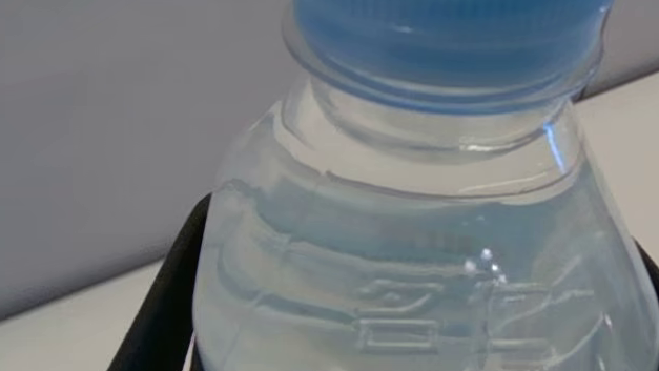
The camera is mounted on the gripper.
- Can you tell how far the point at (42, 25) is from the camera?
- ~25.7 centimetres
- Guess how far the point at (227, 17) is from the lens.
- ~29.4 centimetres
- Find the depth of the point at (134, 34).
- ~27.7 centimetres
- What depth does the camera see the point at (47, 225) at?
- ~30.9 centimetres
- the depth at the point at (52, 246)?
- ~31.8 centimetres
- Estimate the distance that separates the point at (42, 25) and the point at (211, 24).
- ~6.7 centimetres
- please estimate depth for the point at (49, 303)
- ~33.4 centimetres
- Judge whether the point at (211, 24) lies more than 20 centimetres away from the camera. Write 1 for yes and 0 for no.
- 1
